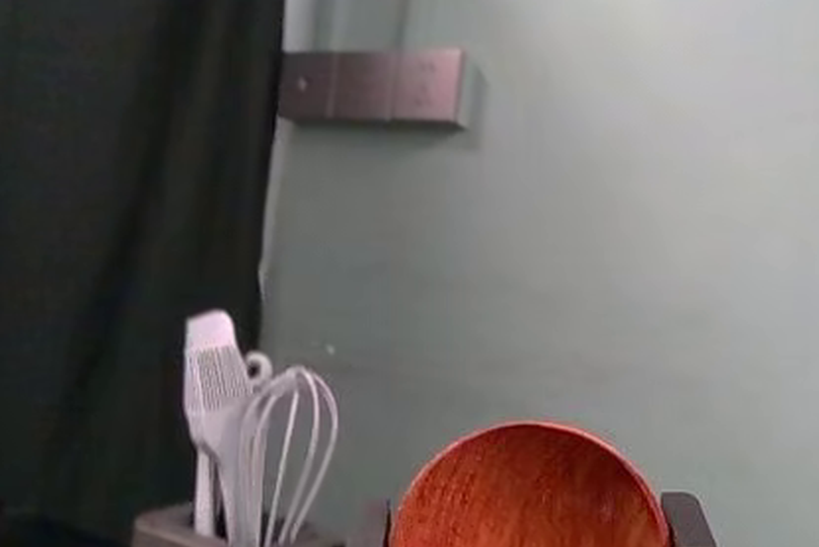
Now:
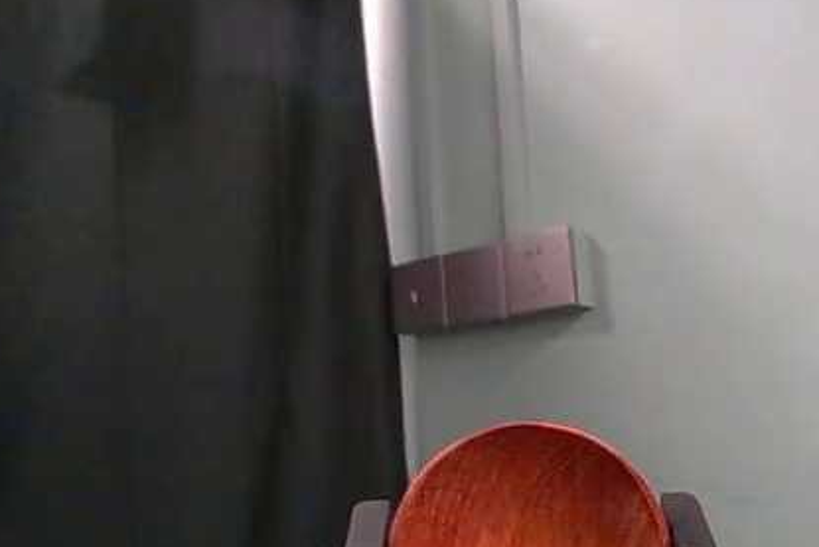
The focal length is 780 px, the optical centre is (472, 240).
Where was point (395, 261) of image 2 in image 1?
[288, 48]
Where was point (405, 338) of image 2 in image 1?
[284, 121]
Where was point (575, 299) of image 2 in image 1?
[454, 116]
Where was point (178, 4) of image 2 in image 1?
out of view
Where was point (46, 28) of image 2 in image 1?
out of view
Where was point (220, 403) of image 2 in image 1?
[99, 140]
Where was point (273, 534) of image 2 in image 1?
[131, 270]
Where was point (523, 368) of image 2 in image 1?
[391, 169]
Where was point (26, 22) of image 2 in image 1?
out of view
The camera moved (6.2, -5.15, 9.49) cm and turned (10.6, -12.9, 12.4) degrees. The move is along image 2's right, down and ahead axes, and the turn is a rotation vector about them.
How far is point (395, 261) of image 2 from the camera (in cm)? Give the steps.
In image 1: (288, 48)
Lens distortion: small
Without the rotation = (288, 48) rotated by (-10.6, 12.9, -12.4) degrees = (449, 222)
Disparity in x = 449 - 395 = 54 px
Pixels from centre = 449 - 472 = -23 px
Depth = (focal length * move right - pixels from centre * move ahead) / disparity = (780 * 6.2 - (-23) * 9.49) / 54 = (4836 - (-218.27)) / 54 = 5054.27 / 54 = 93.6 cm
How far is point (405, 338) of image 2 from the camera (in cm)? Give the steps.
In image 1: (284, 121)
Lens distortion: small
Without the rotation = (284, 121) rotated by (-10.6, 12.9, -12.4) degrees = (458, 290)
Disparity in x = 458 - 405 = 53 px
Pixels from centre = 458 - 472 = -14 px
Depth = (focal length * move right - pixels from centre * move ahead) / disparity = (780 * 6.2 - (-14) * 9.49) / 53 = (4836 - (-132.86)) / 53 = 4968.86 / 53 = 93.8 cm
